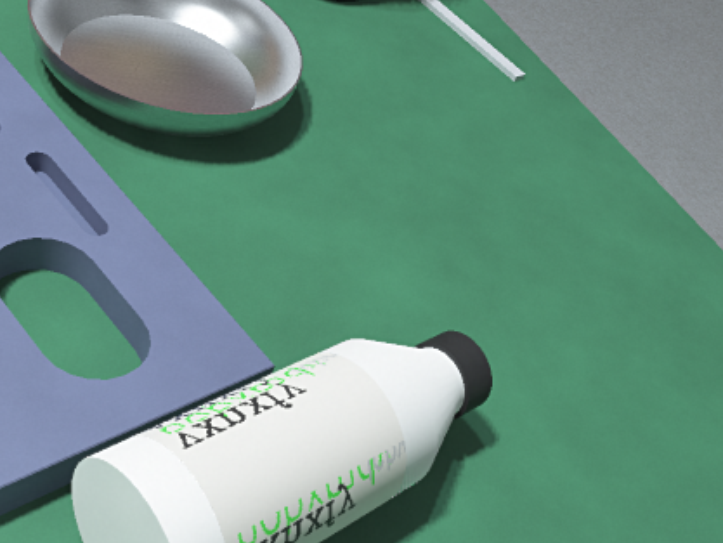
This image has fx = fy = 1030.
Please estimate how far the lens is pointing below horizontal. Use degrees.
40 deg.

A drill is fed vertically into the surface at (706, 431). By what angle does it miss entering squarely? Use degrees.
0 deg.

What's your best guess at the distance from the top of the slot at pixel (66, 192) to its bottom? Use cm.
1 centimeter.

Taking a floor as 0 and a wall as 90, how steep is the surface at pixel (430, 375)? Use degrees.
30 deg.

